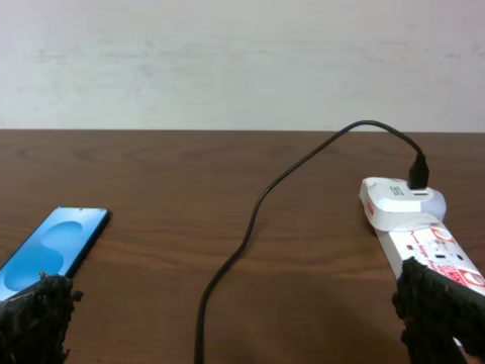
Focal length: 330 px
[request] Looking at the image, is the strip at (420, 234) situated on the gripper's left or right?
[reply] Right.
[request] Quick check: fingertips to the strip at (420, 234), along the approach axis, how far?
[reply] About 0.189 m.
